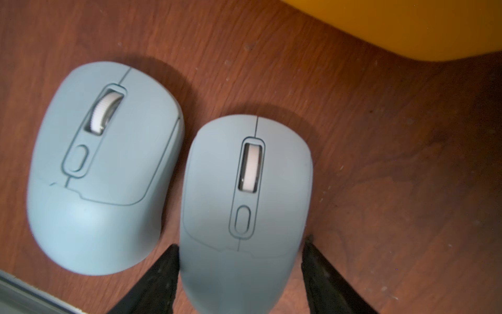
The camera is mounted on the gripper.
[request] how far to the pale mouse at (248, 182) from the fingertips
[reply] 0.046 m
